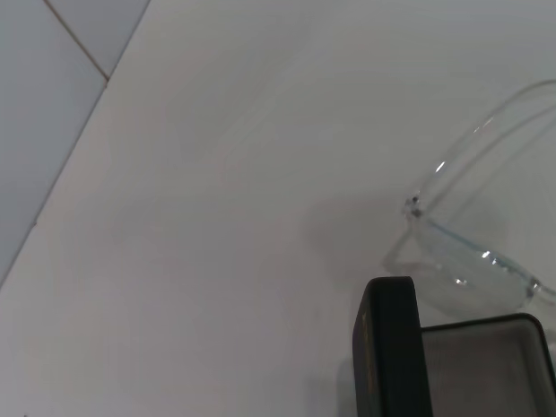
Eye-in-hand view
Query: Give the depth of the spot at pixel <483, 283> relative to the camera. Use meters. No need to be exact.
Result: It's about 0.27 m away.
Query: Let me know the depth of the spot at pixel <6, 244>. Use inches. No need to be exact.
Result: The depth is 15 in.
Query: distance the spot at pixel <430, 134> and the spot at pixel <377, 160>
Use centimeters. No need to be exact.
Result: Roughly 3 cm.
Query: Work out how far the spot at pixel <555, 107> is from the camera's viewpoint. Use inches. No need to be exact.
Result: 12 in or so.
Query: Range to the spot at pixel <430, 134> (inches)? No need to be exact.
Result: The depth is 13 in.
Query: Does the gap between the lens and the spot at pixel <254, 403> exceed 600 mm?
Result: no
